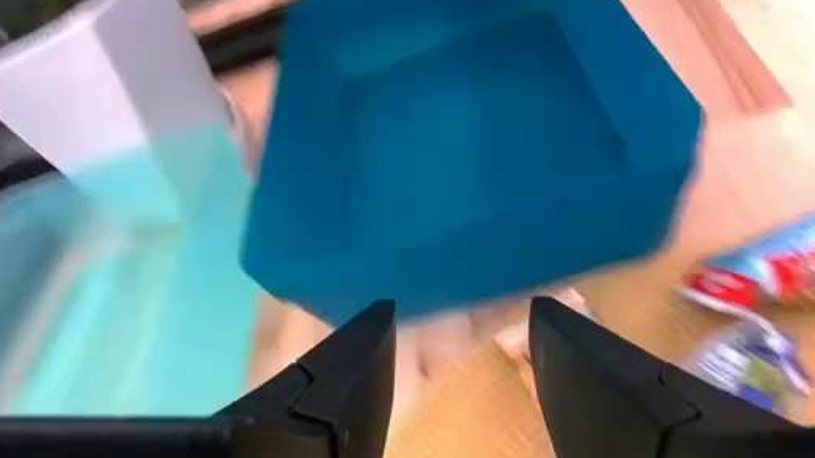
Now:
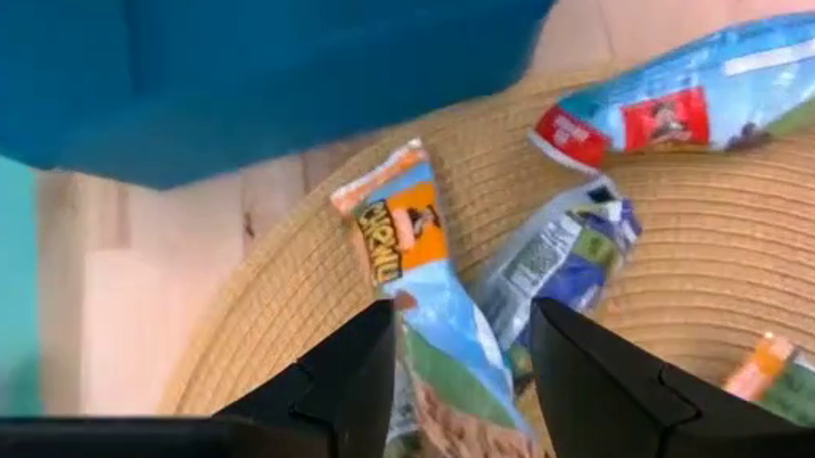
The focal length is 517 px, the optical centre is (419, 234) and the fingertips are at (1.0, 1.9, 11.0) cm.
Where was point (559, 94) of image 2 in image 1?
[701, 256]
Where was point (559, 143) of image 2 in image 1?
[710, 290]
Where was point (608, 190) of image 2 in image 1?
[767, 329]
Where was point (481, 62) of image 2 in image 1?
[627, 227]
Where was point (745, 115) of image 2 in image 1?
out of view
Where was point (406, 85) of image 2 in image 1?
[565, 243]
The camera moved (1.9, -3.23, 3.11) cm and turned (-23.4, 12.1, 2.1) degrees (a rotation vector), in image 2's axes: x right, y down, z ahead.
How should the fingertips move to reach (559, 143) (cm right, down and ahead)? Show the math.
Same point in image 1: (710, 290)
Lens distortion: small
Corrected for the turn = (710, 290) rotated by (23.4, -12.1, -2.1) degrees = (586, 69)
Disparity in y = 69 - 143 = -74 px
Pixels from centre = 69 - 234 = -165 px
Depth = (focal length * move down - pixels from centre * move ahead) / disparity = (517 * (-3.23) - (-165) * 3.11) / (-74) = (-1669.91 - (-513.15)) / (-74) = -1156.76 / (-74) = 15.6 cm
Right of the camera = (x - centre x) * depth / focal length = (559 - 419) * 15.6 / 517 = 4.2 cm
Down from the camera = (y - centre y) * depth / focal length = (143 - 234) * 15.6 / 517 = -2.7 cm
From the fingertips = (right, down, depth) - fingertips = (4.2, -2.7, 15.6) - (1.0, 1.9, 11.0) = (3.2, -4.6, 4.6) cm
Between the fingers? no
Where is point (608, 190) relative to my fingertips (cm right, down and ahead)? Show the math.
Same point in image 1: (767, 329)
Lens distortion: small
Corrected for the turn = (767, 329) rotated by (23.4, -12.1, -2.1) degrees = (628, 105)
Disparity in y = 105 - 190 = -85 px
Pixels from centre = 105 - 234 = -129 px
Depth = (focal length * move down - pixels from centre * move ahead) / disparity = (517 * (-3.23) - (-129) * 3.11) / (-85) = (-1669.91 - (-401.19)) / (-85) = -1268.72 / (-85) = 14.9 cm
Right of the camera = (x - centre x) * depth / focal length = (608 - 419) * 14.9 / 517 = 5.4 cm
Down from the camera = (y - centre y) * depth / focal length = (190 - 234) * 14.9 / 517 = -1.3 cm
From the fingertips = (right, down, depth) - fingertips = (5.4, -1.3, 14.9) - (1.0, 1.9, 11.0) = (4.4, -3.2, 3.9) cm
Between the fingers? no
